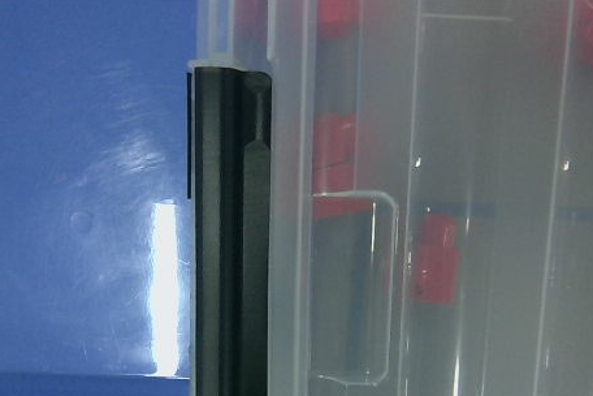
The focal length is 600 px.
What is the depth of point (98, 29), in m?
0.392
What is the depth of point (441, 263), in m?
0.414
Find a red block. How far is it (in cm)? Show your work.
Position in the image: (434, 257)
Endpoints: (431, 303), (441, 215)
Size in the image = √((441 − 431)² + (303 − 215)²) = 89 px
Actual size ≈ 6.1 cm
Distance = focal length × actual size / size in the image = 600 × 6.1 / 89 = 41.1 cm
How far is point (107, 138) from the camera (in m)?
0.404
